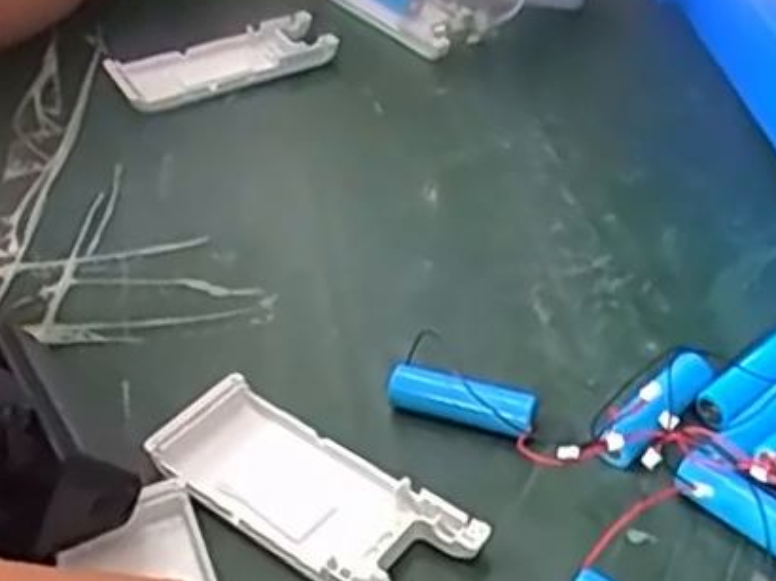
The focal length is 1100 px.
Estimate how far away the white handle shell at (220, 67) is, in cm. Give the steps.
Edge pixels: (119, 91), (336, 36)
Physical size: about 11.0 cm
Apparent size = sqrt((336 - 119)^2 + (91 - 36)^2) = 224 px
Depth = focal length * physical size / apparent size = 1100 * 11.0 / 224 = 54.0 cm
